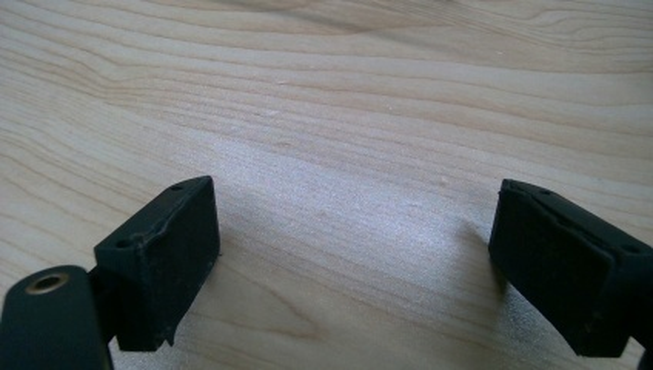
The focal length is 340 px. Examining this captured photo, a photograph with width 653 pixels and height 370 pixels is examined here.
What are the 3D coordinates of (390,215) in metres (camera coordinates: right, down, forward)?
(0.021, 0.009, 0.106)

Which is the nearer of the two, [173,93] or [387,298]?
[387,298]

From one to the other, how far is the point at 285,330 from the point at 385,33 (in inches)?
4.84

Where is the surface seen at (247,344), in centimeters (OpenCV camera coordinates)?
(-2.1, 4.3, 9.0)

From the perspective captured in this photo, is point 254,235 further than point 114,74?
No

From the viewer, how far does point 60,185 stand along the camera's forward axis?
111 mm

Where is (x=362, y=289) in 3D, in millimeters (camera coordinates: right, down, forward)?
(11, 30, 96)

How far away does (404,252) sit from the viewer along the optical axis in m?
0.101

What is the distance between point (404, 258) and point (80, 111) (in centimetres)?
12.8

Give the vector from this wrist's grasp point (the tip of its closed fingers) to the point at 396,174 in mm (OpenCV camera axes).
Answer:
(15, -12, 0)

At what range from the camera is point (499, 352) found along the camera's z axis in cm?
8.9

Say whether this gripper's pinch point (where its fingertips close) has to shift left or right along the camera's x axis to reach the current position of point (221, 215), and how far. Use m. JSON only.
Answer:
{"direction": "left", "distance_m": 0.042}

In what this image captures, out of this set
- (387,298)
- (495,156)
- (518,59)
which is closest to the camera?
(387,298)

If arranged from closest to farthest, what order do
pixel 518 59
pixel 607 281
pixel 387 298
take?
1. pixel 607 281
2. pixel 387 298
3. pixel 518 59

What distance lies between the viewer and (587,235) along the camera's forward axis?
0.206 ft

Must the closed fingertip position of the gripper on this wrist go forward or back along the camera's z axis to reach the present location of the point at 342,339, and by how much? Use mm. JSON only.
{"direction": "back", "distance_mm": 22}

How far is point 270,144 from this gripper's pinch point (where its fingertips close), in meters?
0.037

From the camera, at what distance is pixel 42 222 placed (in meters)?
0.105

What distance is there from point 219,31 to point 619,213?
0.164 meters

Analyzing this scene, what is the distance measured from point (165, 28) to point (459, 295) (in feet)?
0.508

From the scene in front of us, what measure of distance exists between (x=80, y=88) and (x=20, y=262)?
0.223 ft

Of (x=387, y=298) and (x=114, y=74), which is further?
(x=114, y=74)

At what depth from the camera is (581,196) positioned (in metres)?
0.109

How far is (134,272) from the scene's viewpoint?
6.0 cm

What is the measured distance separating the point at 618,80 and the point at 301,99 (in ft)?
0.413

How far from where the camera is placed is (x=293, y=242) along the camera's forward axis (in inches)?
4.02

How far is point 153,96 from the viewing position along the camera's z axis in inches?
5.01
